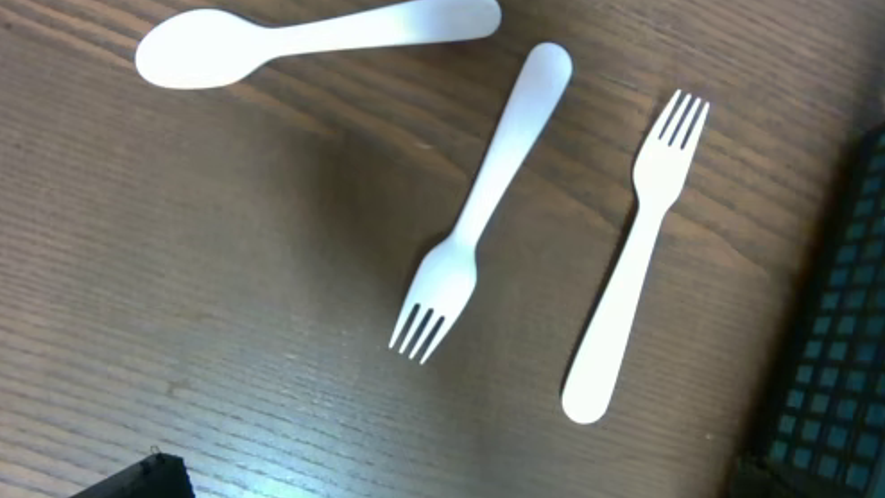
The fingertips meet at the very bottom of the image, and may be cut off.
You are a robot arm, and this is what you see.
Question: right shift needed to reach the white spoon seen at (309, 34)? (yes/no)
Answer: no

Question: How far away along the pointing direction is the white spoon seen at (309, 34) from the gripper fingertips?
Answer: 20.7 cm

